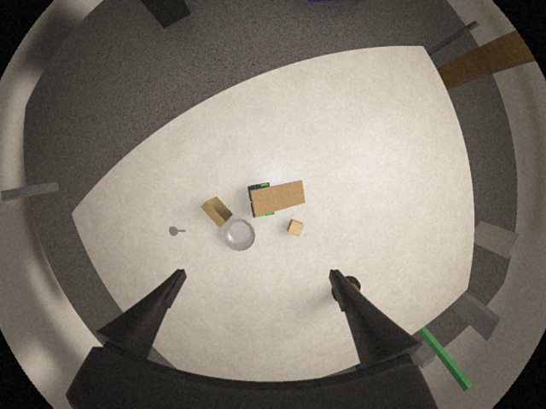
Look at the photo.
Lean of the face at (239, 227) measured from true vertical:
90°
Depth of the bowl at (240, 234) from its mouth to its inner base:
2.4 cm
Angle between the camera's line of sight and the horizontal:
80°
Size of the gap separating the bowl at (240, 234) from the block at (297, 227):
7.6 cm
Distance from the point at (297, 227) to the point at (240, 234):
14.3 cm
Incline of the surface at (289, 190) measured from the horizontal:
30°
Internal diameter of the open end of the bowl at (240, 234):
8.0 cm
